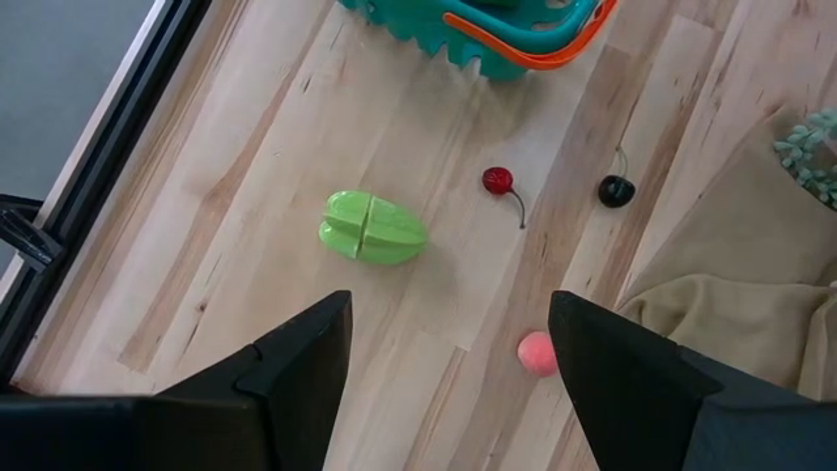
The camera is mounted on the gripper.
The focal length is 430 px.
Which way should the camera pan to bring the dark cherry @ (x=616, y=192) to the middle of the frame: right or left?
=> right
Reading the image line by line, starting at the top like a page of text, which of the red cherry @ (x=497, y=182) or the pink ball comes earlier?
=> the red cherry
